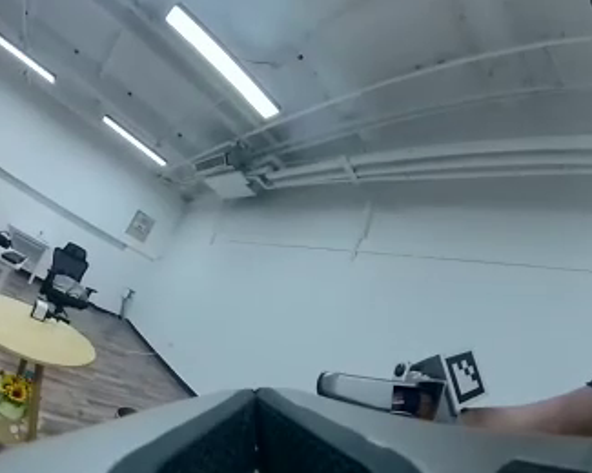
closer to camera (point x=235, y=346 vs the table at x=26, y=330): table at x=26, y=330
point x=314, y=279 distance from viewpoint (feet): 9.8
distant one of point x=252, y=241, point x=217, y=237: point x=217, y=237
viewer distance to point x=37, y=251 (feet): 12.7
